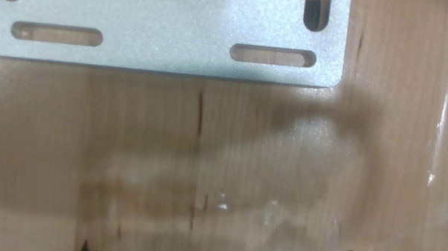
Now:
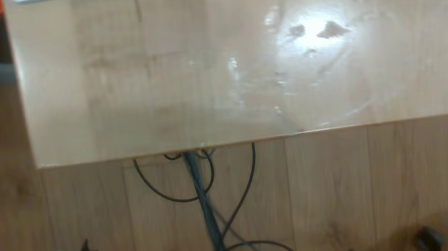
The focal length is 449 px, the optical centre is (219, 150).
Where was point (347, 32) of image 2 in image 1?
out of view
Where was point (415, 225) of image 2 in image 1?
out of view
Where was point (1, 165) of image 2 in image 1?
out of view
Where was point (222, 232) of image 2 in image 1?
out of view
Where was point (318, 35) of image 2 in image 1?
out of view
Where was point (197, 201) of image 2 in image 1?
out of view
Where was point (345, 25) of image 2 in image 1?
out of view
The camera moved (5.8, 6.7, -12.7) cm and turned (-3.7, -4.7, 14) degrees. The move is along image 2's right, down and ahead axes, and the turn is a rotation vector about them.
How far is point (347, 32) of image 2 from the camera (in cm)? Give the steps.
Match in image 1: out of view, so can't triangulate
Estimated depth ~ 29.3 cm
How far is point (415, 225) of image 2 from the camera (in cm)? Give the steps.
Match in image 1: out of view, so can't triangulate
Estimated depth ~ 90.7 cm
